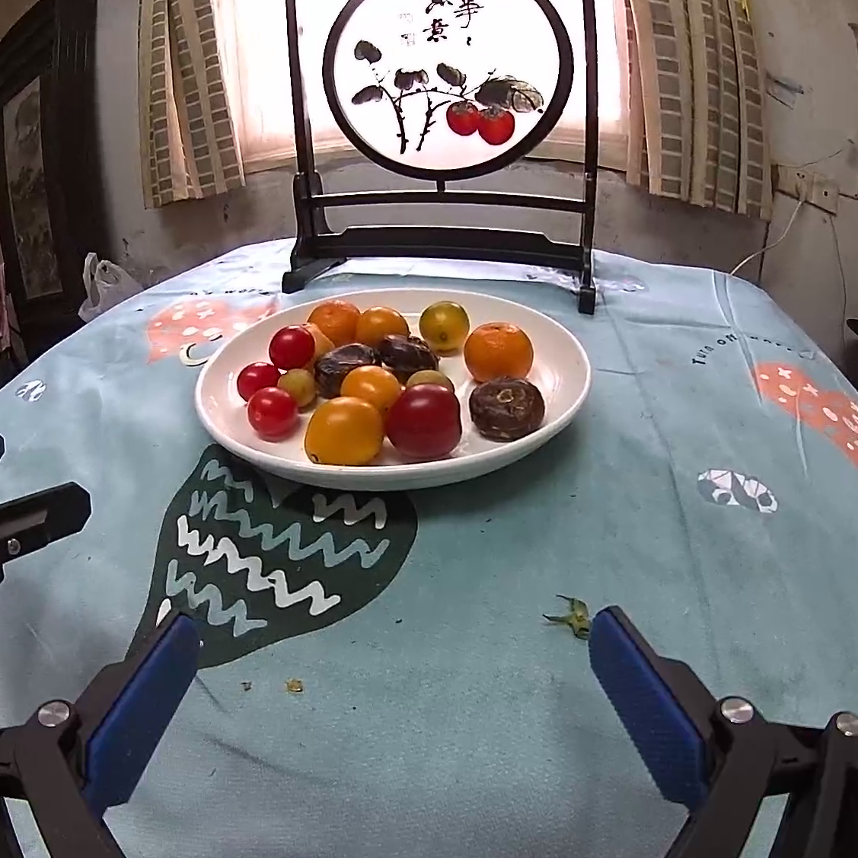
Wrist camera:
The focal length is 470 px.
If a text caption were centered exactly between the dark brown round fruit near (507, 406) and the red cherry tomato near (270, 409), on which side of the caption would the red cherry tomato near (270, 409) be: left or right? left
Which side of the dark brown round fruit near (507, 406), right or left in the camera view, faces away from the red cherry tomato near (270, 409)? right
